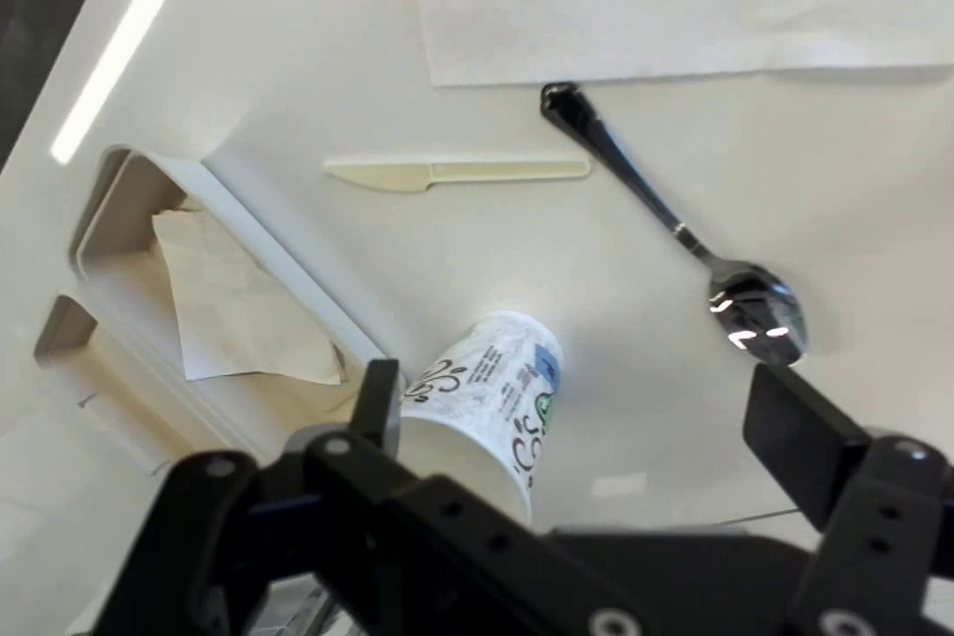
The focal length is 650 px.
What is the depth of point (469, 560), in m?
0.081
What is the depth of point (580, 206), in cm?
31.9
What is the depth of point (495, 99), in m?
0.306
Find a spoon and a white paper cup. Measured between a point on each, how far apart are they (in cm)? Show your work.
Spoon: pixel (752, 303), depth ~ 29.1 cm
White paper cup: pixel (477, 403), depth ~ 28.9 cm
Gap across the image ~ 13.1 cm
Depth gap = 29.1 - 28.9 = 0.2 cm
Total distance = sqrt(gap across the image**2 + depth gap**2) = sqrt(13.1**2 + 0.2**2) = 13.1 cm
